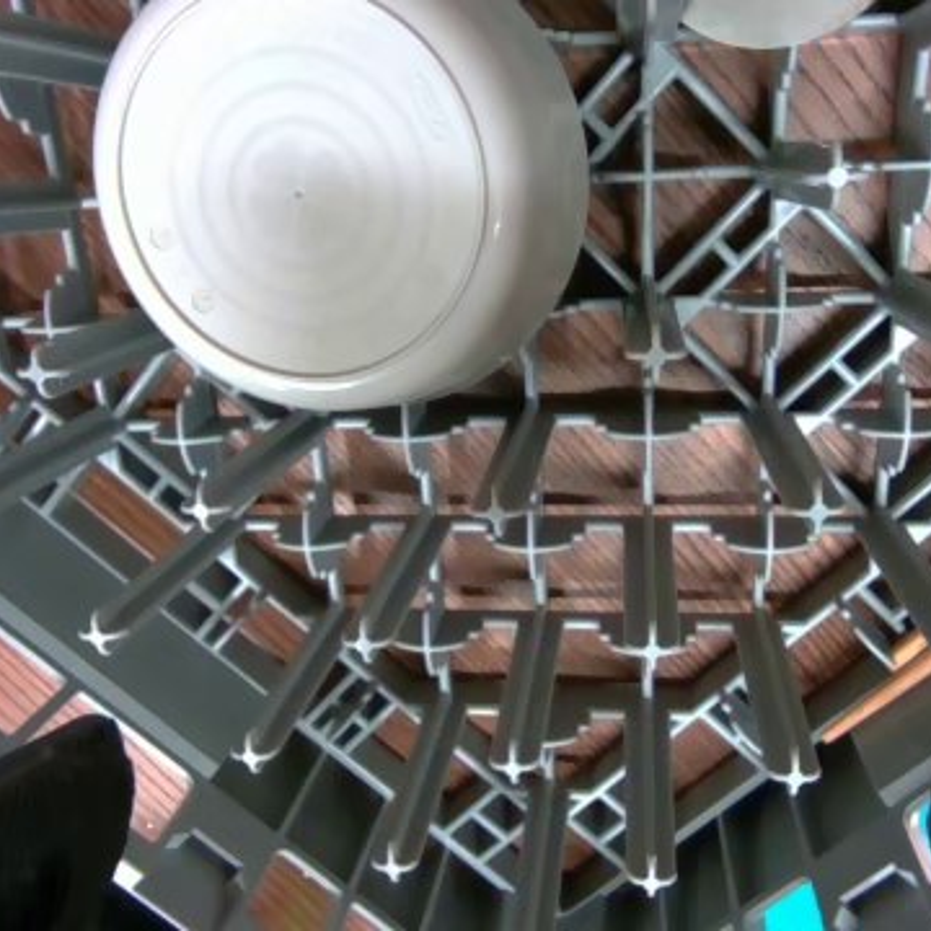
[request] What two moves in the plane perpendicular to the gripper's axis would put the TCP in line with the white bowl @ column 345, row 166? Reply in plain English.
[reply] 1.5 inches to the left and 2.0 inches up to line up with the white bowl @ column 345, row 166.
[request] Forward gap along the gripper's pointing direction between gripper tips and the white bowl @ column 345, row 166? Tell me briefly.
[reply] Approx. 4.5 inches.
